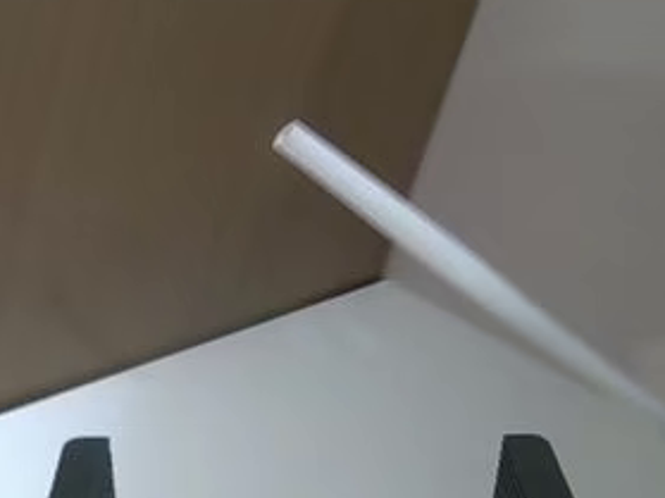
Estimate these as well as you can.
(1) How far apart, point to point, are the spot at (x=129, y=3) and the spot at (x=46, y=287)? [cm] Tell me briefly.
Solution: Roughly 15.2 centimeters in a straight line.
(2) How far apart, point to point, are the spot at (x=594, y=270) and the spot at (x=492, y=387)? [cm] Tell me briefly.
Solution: Roughly 17.6 centimeters in a straight line.
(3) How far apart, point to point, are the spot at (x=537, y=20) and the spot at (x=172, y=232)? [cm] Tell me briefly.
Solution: Roughly 36.5 centimeters in a straight line.
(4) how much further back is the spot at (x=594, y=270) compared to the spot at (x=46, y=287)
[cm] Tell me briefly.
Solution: The spot at (x=594, y=270) is farther by 30.5 centimeters.
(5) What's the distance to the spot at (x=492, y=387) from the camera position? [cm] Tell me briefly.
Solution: 67.1 centimeters.
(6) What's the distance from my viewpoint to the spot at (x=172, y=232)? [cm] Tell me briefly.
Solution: I'd estimate 55.1 centimeters.
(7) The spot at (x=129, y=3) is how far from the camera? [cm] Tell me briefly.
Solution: Estimated at 44.7 centimeters.
